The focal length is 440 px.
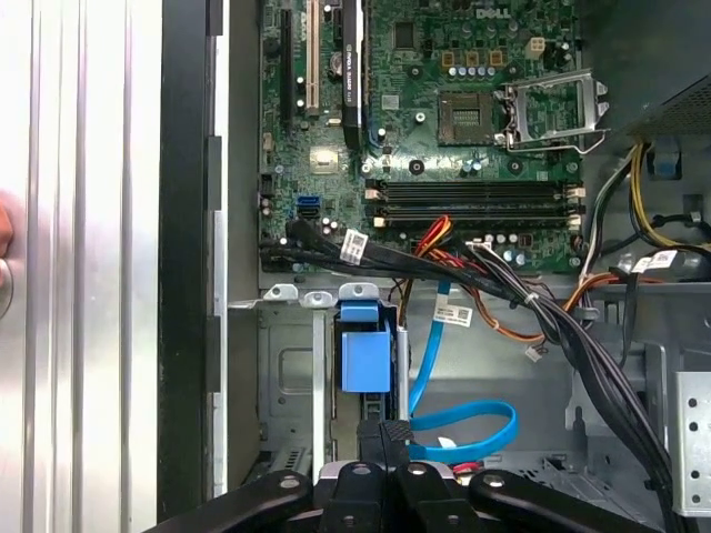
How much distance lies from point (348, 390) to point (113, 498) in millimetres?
283

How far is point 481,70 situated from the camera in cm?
33.5

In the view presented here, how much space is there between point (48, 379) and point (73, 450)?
2.42 inches

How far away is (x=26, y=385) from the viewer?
1.173 feet

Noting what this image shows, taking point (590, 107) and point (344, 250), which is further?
point (590, 107)

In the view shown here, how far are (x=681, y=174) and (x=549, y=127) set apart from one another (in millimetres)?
113

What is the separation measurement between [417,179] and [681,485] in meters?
0.240

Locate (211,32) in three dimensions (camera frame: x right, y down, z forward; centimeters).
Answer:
(-6.0, -10.2, 18.6)

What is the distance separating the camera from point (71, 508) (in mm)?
353

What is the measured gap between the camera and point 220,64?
0.189m

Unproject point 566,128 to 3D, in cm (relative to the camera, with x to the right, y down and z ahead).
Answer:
(16.2, -10.9, 33.3)

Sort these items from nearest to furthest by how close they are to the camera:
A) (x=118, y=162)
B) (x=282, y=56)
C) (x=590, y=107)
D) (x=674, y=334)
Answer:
(x=674, y=334) → (x=590, y=107) → (x=282, y=56) → (x=118, y=162)

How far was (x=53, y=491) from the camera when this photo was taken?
0.354 meters

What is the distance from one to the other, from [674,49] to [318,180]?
0.233 meters

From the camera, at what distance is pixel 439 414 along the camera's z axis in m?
0.239

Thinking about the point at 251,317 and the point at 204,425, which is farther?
the point at 251,317

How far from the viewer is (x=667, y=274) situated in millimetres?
242

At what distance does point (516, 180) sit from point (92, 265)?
34.5 cm

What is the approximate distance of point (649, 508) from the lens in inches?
10.22

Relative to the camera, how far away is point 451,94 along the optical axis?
1.108 ft

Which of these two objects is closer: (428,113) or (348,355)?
(348,355)

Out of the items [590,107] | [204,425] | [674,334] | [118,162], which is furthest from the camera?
[118,162]

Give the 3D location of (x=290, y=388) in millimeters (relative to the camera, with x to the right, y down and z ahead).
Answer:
(-49, 92, 346)
